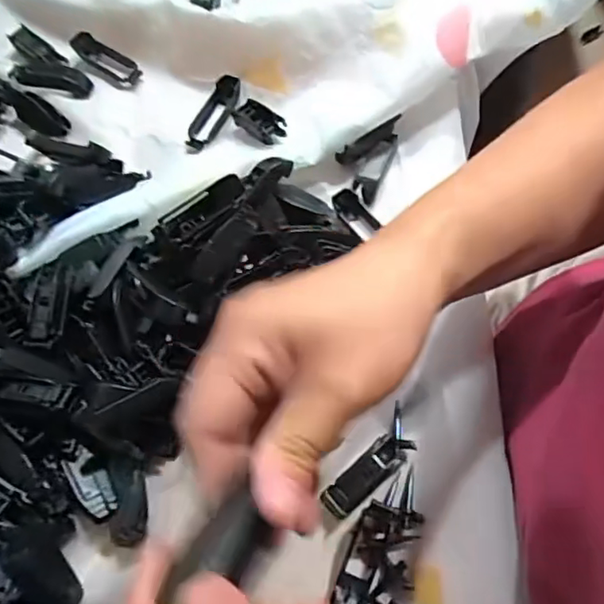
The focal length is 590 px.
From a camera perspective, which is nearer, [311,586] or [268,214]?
[311,586]

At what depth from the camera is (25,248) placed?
0.355 meters

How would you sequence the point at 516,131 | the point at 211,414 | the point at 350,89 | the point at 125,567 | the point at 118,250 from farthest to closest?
the point at 350,89 → the point at 118,250 → the point at 125,567 → the point at 516,131 → the point at 211,414

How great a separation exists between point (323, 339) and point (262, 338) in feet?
0.066

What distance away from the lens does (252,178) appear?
355mm

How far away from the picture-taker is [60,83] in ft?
1.338

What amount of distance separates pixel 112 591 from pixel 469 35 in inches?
14.64

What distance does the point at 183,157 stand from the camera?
394 millimetres

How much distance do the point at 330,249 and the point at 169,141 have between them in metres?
0.149

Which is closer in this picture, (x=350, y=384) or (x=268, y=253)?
(x=350, y=384)

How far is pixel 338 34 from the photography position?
375mm

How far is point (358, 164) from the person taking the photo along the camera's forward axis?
0.385m

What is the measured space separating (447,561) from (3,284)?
0.271 m

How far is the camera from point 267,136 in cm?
37.5

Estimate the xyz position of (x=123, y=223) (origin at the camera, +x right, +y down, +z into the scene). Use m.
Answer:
(-0.106, -0.046, 0.348)

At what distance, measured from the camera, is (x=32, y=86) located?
1.341 feet

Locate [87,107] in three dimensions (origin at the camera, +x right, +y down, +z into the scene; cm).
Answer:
(-15.1, -13.6, 41.2)

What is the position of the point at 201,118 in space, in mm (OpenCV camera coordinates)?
(-69, -126, 404)

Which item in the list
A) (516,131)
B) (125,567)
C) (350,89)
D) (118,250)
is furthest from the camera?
(350,89)

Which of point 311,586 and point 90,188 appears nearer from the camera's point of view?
point 311,586

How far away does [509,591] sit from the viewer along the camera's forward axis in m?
0.287

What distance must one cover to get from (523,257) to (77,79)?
325mm

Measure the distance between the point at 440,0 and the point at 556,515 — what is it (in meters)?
0.296
